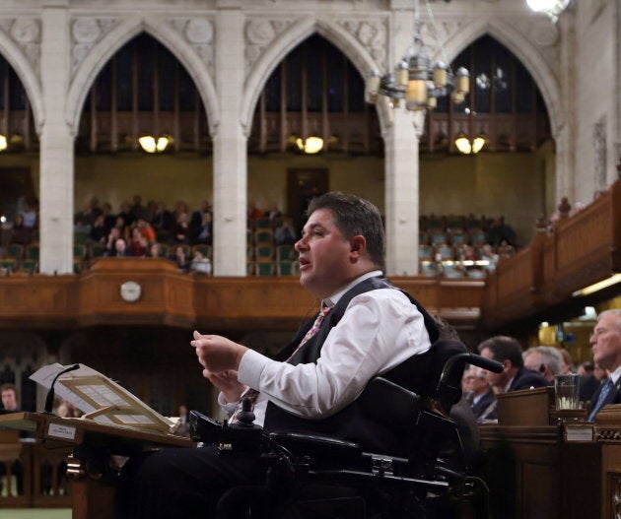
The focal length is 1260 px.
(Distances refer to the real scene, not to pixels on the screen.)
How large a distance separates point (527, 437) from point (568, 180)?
1771cm

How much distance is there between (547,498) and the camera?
4.86 m

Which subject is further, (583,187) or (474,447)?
(583,187)

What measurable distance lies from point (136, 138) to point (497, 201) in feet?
25.9

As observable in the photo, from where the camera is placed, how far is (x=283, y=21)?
22.5 meters

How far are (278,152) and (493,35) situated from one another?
5713 mm

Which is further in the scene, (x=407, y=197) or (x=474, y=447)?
(x=407, y=197)

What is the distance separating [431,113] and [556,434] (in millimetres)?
18661

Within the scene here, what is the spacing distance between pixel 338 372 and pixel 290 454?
0.25 meters

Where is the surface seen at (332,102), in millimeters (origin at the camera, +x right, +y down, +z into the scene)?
(412, -2909, 23391)

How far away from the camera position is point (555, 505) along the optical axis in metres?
4.81

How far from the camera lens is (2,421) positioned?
3820 mm

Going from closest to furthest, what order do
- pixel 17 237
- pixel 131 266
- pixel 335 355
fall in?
pixel 335 355
pixel 131 266
pixel 17 237

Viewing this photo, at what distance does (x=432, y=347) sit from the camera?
11.8ft

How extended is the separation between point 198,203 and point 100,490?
2240cm

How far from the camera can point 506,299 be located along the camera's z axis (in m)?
18.6

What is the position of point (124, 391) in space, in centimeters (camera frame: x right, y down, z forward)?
(-61, 44, 416)

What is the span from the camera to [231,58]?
73.1 feet

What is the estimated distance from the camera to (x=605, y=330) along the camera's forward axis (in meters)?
5.74

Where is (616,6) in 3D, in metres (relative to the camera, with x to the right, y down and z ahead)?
(4.79, -3.96, 19.70)

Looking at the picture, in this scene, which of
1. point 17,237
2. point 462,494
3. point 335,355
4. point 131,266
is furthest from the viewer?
point 17,237

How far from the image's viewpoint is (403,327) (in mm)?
3543

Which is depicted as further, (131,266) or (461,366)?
(131,266)
